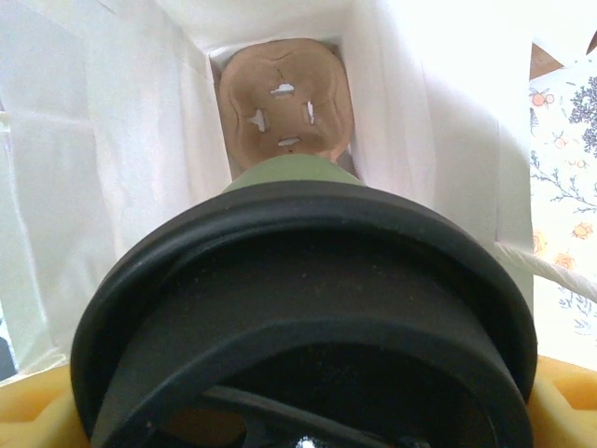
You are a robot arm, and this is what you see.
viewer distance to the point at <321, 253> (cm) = 6
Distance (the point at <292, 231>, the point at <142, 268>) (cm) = 3
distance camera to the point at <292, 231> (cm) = 6
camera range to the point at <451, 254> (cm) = 6
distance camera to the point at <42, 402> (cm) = 7
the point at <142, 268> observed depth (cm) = 6
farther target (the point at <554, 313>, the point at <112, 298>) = point at <554, 313>
